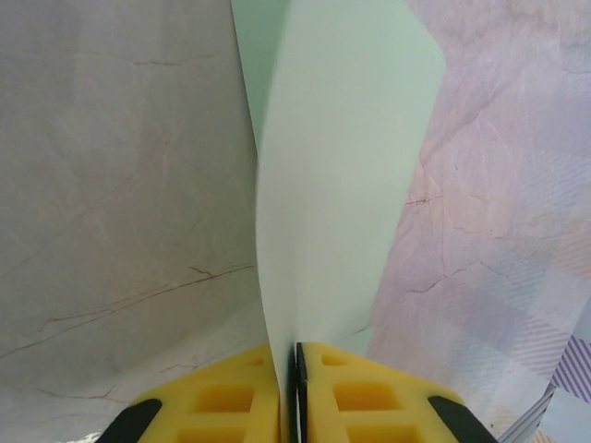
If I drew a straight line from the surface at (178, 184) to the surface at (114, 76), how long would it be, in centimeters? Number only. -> 2.6
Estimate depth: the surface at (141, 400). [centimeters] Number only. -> 6.2
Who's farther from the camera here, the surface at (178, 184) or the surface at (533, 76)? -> surface at (533, 76)
